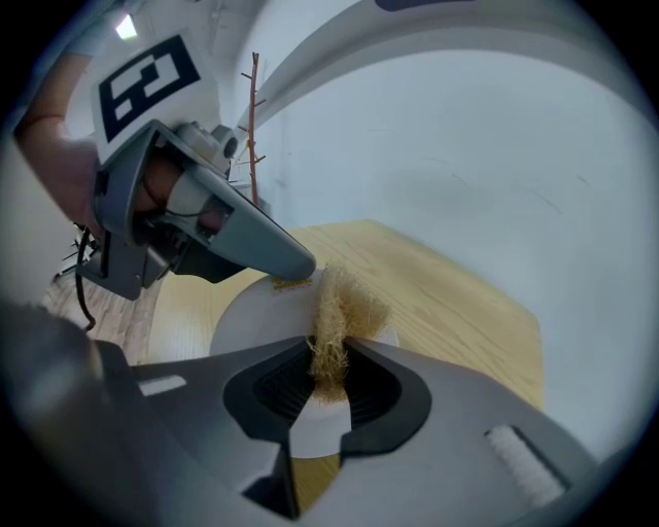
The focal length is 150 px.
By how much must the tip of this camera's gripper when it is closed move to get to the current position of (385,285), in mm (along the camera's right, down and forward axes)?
(96, -12, 142)

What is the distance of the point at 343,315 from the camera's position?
108 mm

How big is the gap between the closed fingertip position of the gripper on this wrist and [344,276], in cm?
4.7

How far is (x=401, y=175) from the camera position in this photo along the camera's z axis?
39.6 centimetres

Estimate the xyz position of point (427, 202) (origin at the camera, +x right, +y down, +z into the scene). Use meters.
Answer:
(0.254, -0.156, 0.360)

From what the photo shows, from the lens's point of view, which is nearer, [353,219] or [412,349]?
[412,349]

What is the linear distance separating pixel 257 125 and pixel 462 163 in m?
1.81

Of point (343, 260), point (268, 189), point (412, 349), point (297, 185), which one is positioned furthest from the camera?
point (268, 189)

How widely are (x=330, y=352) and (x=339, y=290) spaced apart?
0.147 feet

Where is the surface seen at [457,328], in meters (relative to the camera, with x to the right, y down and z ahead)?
(0.180, 0.097, 0.176)

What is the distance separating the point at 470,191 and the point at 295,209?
93.2cm

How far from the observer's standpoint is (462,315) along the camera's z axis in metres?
0.20

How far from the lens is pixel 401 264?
304 millimetres

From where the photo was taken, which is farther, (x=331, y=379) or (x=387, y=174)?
(x=387, y=174)

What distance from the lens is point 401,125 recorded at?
335 mm

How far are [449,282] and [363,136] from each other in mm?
516

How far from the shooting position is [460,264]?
32.4cm

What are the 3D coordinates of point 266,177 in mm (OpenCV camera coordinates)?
(-608, -772, 1272)

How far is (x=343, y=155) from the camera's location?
1.771 ft

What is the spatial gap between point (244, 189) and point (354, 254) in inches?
51.12

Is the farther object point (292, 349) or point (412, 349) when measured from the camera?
point (412, 349)

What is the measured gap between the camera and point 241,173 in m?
1.43

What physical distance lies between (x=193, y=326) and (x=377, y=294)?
25.6cm

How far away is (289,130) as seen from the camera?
2.536 feet

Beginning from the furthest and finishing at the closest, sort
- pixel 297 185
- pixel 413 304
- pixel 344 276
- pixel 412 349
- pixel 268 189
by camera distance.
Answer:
pixel 268 189 > pixel 297 185 > pixel 413 304 > pixel 412 349 > pixel 344 276

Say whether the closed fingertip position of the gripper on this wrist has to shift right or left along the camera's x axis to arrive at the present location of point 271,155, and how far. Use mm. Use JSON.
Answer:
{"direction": "left", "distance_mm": 488}

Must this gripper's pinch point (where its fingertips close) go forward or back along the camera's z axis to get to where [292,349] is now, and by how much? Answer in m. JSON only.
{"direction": "back", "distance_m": 0.026}
